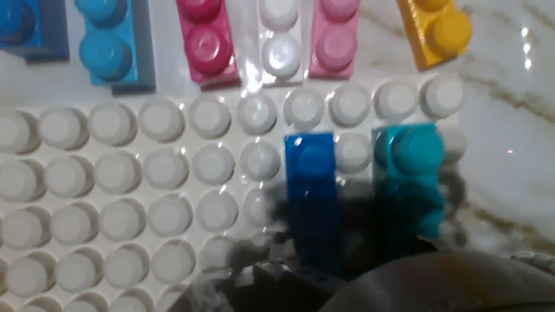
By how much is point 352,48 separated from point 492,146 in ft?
0.46

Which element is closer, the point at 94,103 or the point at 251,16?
the point at 94,103

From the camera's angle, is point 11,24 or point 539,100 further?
point 539,100

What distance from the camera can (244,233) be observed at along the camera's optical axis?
27.5 centimetres

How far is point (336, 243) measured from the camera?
0.781ft

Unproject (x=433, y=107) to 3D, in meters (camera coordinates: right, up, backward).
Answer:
(0.100, 0.034, -0.262)

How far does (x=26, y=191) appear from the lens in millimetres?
255

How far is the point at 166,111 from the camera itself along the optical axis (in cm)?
25.4

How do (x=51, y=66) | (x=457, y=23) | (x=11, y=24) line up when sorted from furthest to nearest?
1. (x=51, y=66)
2. (x=457, y=23)
3. (x=11, y=24)

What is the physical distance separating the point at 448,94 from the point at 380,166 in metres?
0.07

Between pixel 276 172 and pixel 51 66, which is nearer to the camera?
pixel 276 172

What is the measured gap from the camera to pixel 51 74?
28.8 centimetres

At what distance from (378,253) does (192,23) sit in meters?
0.20

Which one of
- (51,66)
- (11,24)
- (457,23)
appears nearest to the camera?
(11,24)

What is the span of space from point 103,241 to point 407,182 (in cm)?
20.6

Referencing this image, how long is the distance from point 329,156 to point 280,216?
6.3 centimetres

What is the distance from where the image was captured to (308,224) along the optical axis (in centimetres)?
23.7

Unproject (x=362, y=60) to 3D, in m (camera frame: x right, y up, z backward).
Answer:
(0.060, 0.074, -0.297)

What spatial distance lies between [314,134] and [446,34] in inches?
4.62

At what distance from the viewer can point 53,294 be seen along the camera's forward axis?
27.1 centimetres

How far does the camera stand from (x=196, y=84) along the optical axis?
293 mm

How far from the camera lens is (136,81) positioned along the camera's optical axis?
0.843ft

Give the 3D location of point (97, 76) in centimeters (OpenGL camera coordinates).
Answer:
(-11.6, 5.1, -24.6)
